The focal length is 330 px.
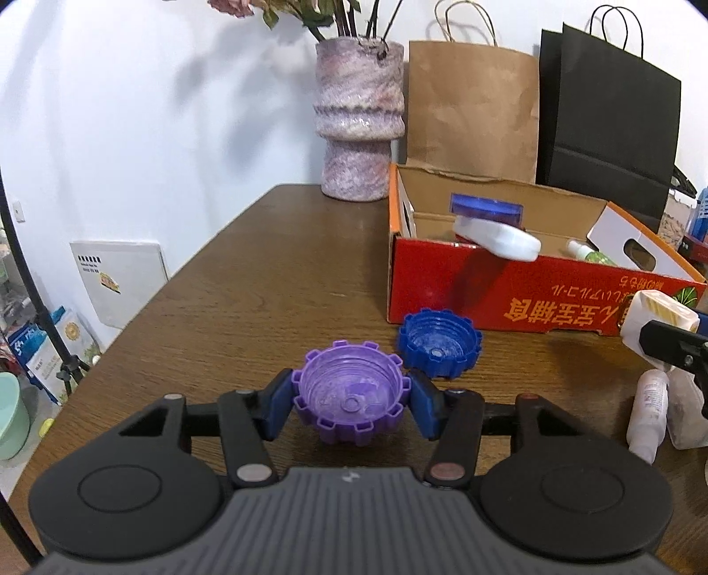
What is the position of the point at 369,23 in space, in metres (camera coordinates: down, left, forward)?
(-0.344, -0.022, 0.312)

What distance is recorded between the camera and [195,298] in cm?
26.3

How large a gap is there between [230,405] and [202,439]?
0.292 ft

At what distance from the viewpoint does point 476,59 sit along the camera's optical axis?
36.6 centimetres

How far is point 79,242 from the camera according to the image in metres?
0.736

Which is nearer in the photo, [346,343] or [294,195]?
[346,343]

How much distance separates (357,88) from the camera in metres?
0.363

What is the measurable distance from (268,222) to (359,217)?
11.5cm

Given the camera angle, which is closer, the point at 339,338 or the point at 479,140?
the point at 339,338

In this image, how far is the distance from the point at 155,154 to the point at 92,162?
0.239 m

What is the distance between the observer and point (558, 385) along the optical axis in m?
0.186

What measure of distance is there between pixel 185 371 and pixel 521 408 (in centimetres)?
19.5

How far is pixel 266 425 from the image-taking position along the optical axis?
0.323 feet

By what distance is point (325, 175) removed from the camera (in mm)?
478

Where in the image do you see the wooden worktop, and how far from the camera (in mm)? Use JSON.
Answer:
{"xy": [248, 283], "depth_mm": 284}

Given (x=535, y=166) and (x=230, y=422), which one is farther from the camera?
(x=535, y=166)

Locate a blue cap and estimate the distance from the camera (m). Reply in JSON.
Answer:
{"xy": [439, 344], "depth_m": 0.200}

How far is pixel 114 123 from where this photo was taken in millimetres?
536

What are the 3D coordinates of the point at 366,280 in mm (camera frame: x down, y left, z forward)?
(-13, -12, 291)
